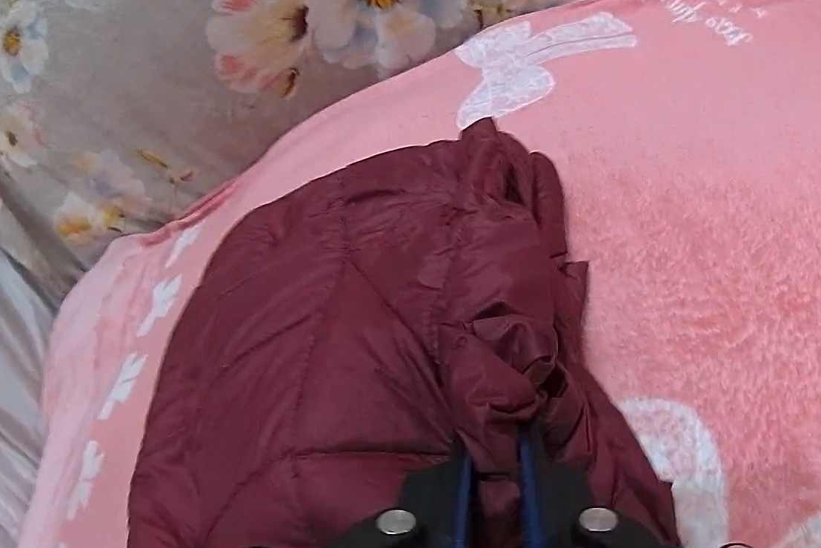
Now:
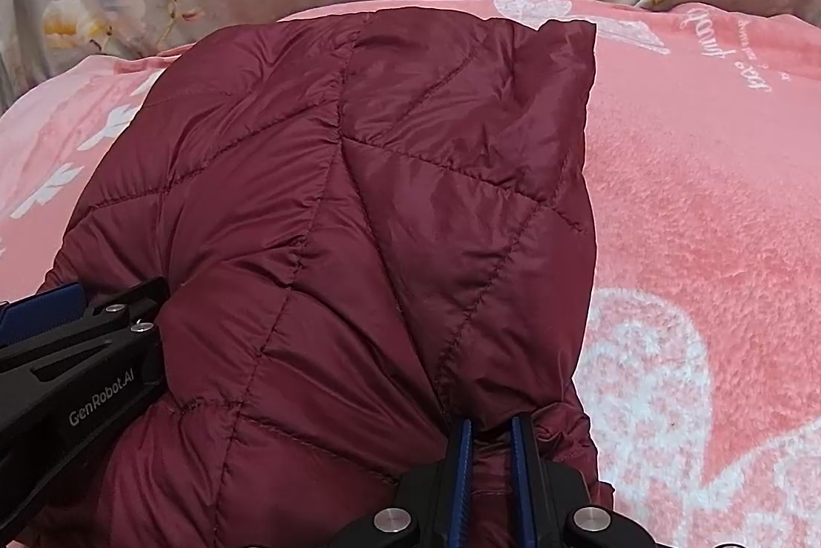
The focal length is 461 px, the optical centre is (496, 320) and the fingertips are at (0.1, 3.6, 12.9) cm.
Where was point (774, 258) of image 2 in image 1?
[789, 291]
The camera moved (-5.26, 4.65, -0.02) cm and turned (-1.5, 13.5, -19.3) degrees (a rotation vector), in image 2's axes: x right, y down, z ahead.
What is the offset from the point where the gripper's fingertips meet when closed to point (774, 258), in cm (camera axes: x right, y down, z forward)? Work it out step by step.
Match in image 1: (789, 291)
Lens distortion: large, but it has little effect on this depth
Corrected for the turn = (789, 291) rotated by (1.5, -13.5, 19.3) degrees = (652, 354)
Disparity in x = 652 - 774 = -122 px
Pixels from centre = 652 - 496 = 156 px
Depth = (focal length * move right - pixels from centre * move ahead) / disparity = (461 * (-5.26) - 156 * (-0.02)) / (-122) = (-2424.86 - (-3.12)) / (-122) = -2421.74 / (-122) = 19.9 cm
Right of the camera: about 14.0 cm
Down from the camera: about -3.1 cm
Offset = (right, down, depth) - fingertips = (14.0, -3.1, 19.9) - (0.1, 3.6, 12.9) = (13.9, -6.7, 7.0) cm
Between the fingers? no
